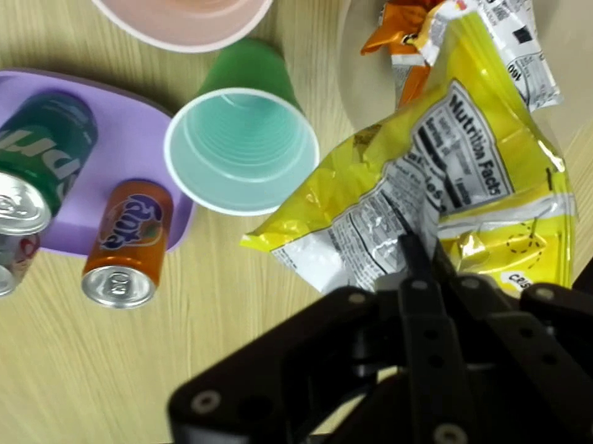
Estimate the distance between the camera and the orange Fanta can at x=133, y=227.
38.7 centimeters
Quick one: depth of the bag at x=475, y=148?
14.4 centimeters
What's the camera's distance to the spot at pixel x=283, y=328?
11.0 centimeters
